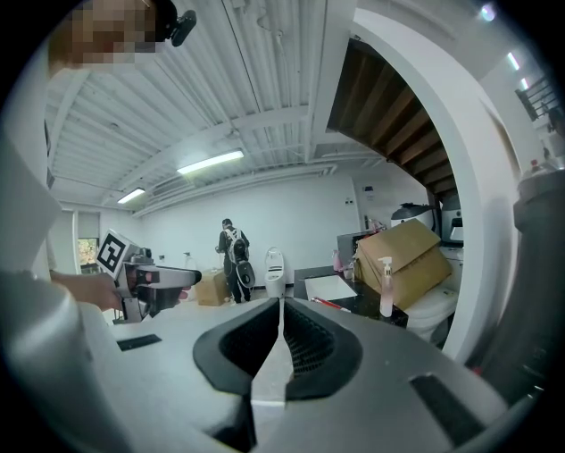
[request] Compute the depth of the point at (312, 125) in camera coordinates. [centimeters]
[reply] 158.1 cm
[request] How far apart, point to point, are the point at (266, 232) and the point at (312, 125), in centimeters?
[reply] 225.4 cm
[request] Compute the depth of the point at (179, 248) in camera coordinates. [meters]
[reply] 3.125 m
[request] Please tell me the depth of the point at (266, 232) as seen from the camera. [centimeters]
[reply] 303.6 cm
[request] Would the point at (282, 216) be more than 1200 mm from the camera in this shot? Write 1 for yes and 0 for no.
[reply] 1
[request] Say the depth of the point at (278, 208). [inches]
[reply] 120.4 in
